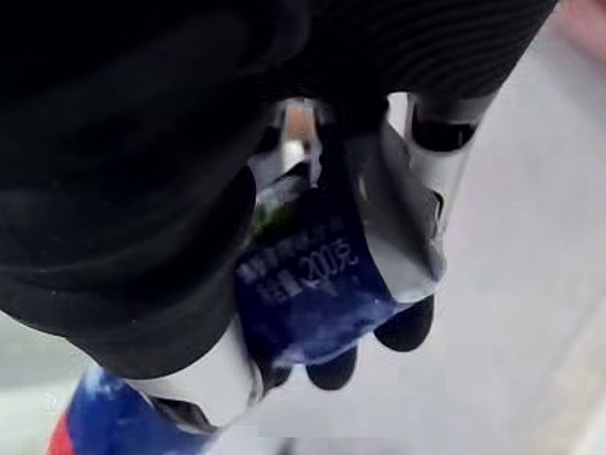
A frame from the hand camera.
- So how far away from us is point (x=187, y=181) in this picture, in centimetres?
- The depth is 6.1 centimetres.
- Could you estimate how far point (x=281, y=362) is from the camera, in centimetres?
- About 11.4 centimetres.
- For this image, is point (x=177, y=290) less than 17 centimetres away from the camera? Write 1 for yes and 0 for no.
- 1
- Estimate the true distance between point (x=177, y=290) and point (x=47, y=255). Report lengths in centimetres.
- Estimated: 2.0 centimetres.
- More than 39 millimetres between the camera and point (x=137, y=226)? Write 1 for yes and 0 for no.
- 1
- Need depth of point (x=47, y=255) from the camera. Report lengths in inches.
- Somewhere near 2.4 inches.
